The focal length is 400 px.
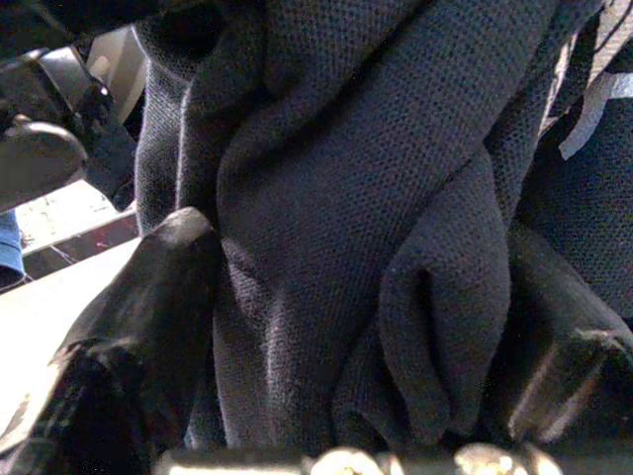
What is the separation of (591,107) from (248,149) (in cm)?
6.6

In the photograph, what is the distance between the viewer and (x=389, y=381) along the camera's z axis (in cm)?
7.0

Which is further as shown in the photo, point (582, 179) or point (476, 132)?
point (582, 179)

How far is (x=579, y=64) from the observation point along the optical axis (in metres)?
0.068

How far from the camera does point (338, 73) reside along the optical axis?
0.060 meters

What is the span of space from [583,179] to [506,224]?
31mm

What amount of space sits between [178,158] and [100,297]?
0.149 ft

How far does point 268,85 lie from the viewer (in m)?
0.068

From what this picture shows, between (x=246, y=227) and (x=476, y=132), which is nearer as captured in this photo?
(x=476, y=132)

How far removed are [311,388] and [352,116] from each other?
0.048 meters

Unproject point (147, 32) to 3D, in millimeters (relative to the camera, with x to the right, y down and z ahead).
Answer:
(-32, -38, 76)

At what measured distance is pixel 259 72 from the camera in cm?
6.7

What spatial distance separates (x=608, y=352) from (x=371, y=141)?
0.044 m

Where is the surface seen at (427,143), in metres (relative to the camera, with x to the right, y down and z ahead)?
(0.016, -0.013, 0.057)

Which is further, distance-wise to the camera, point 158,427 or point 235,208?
point 235,208

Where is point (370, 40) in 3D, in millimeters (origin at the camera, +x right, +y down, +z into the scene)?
(8, -28, 58)

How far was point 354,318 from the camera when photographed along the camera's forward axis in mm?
66

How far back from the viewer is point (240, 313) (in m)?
0.082

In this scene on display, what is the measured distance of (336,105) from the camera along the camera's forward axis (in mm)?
66

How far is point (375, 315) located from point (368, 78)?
0.124ft

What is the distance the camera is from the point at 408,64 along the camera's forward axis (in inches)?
2.26
